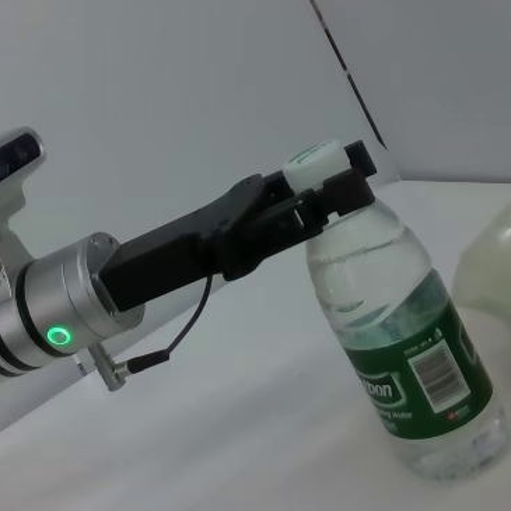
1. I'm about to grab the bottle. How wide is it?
5.7 cm
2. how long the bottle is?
14.6 cm
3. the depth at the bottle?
41.2 cm
